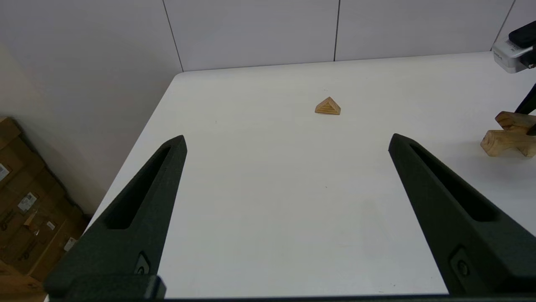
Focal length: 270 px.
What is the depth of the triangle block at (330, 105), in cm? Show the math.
True span ≈ 4.0 cm
Endpoints: (318, 104), (339, 106)
Span in the image = √((339 − 318)² + (106 − 104)²) = 21 px
Depth = focal length × true span / span in the image = 270 × 4.0 / 21 = 51.4 cm
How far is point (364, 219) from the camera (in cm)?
33.6
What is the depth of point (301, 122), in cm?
50.5
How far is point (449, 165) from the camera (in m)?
0.398
